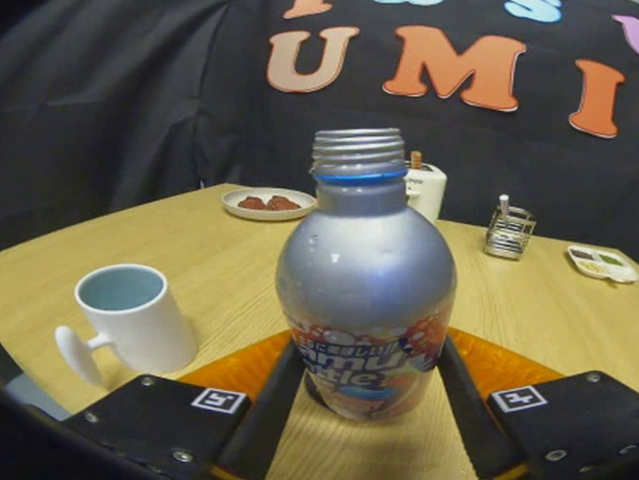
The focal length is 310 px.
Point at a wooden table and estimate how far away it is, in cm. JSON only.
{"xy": [583, 317], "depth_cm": 32.3}
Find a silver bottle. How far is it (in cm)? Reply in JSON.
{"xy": [364, 269], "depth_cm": 9.1}
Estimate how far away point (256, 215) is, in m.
0.61
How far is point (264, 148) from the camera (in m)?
0.94
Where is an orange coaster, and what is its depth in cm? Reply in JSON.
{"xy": [507, 365], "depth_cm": 10.0}
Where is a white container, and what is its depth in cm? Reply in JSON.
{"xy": [427, 189], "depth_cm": 53.8}
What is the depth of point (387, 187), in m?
0.10
